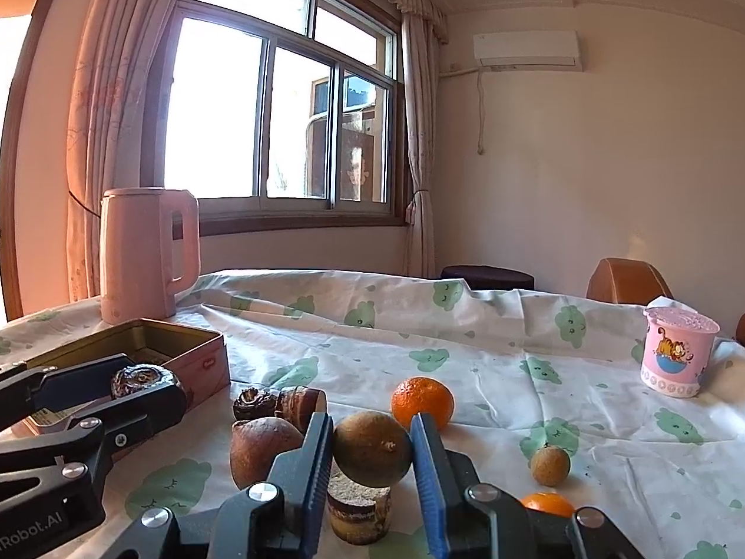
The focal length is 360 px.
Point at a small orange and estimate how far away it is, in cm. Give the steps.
Position in the image: (418, 396)
Endpoints: (391, 402), (454, 403)
Size in pixels = √((454 − 391)² + (403 − 402)²) = 63 px
True size ≈ 4.6 cm
Depth = focal length × true size ÷ size in pixels = 360 × 4.6 ÷ 63 = 26.3 cm
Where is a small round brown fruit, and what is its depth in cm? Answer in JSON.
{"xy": [549, 465], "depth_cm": 19.1}
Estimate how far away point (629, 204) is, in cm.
180.6
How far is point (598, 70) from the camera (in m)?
1.62
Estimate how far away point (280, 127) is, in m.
1.57
